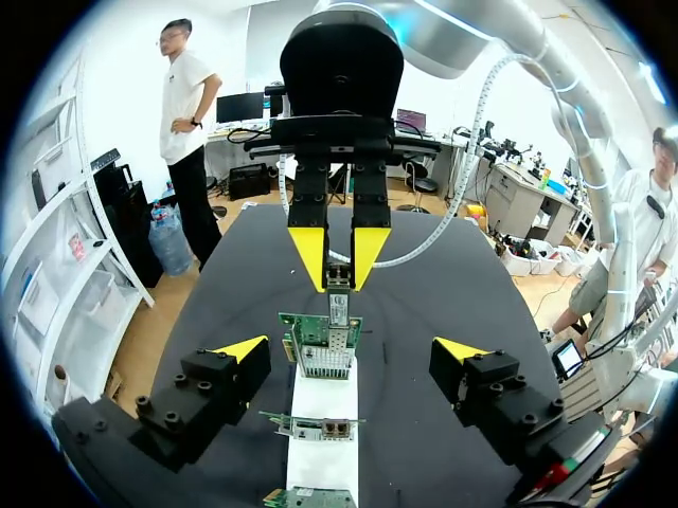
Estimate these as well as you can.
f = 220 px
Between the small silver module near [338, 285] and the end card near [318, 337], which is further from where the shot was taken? the end card
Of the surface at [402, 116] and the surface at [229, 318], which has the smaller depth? the surface at [229, 318]
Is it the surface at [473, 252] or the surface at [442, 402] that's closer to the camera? the surface at [442, 402]
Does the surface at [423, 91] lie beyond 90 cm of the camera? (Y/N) Y
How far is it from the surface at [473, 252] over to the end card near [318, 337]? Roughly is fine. about 46 cm
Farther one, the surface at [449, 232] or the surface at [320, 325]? the surface at [449, 232]
